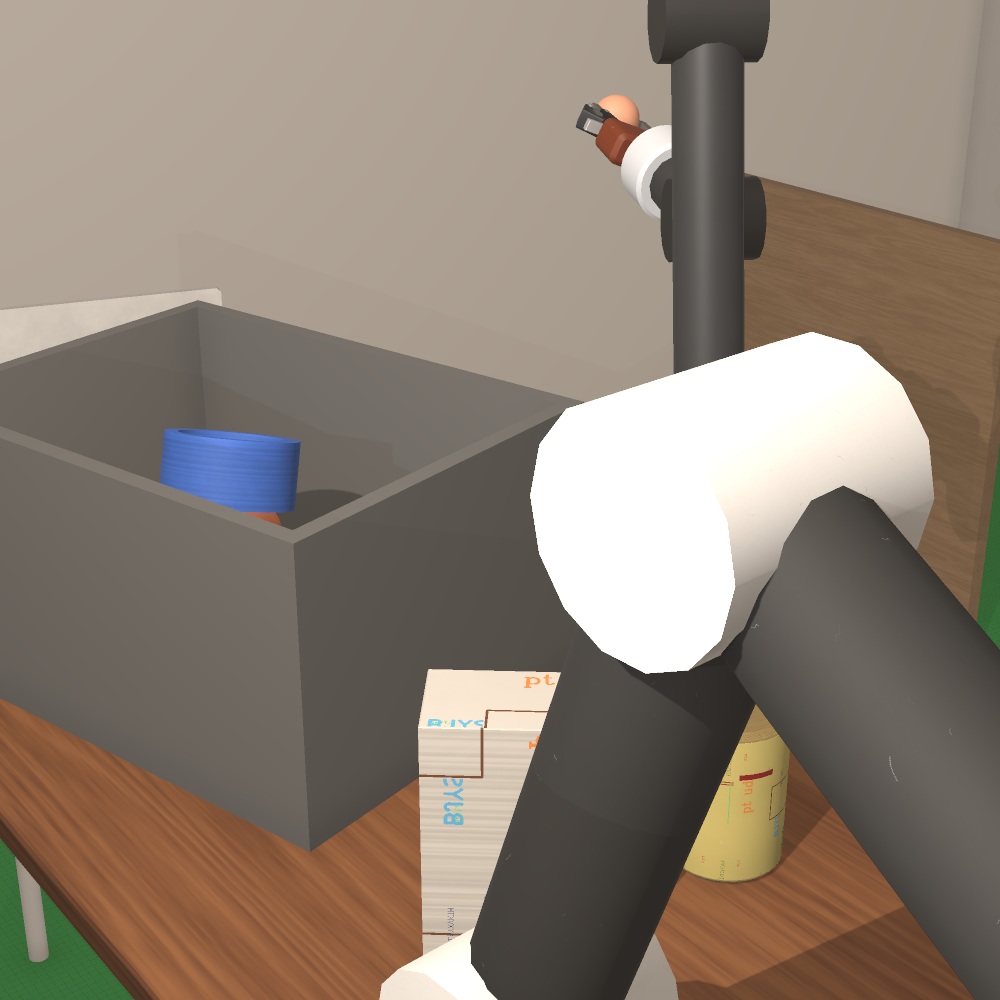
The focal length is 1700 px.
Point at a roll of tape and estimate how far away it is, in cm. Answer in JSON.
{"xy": [232, 468], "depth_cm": 114.5}
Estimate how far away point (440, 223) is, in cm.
399.4
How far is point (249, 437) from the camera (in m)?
1.227
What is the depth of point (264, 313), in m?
3.929
